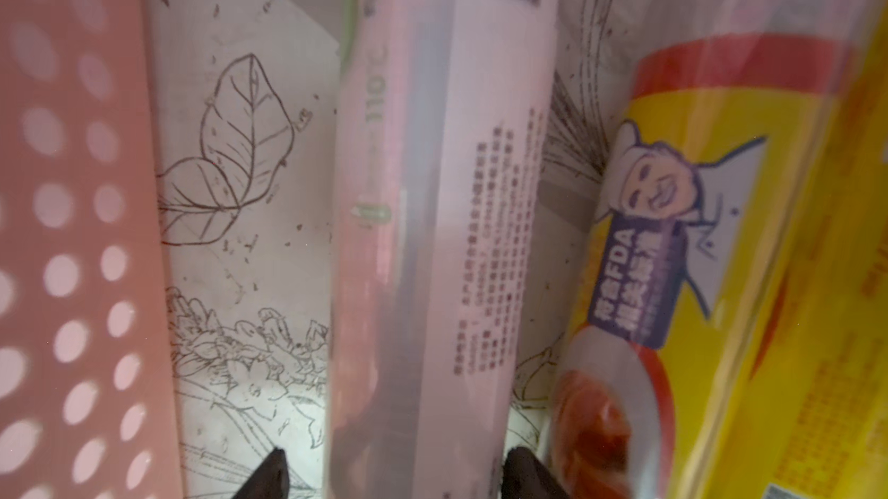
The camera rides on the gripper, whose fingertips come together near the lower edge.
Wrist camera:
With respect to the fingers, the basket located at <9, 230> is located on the left.
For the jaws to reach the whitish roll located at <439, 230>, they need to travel 0.007 metres to the right, 0.064 metres up and 0.002 metres back.
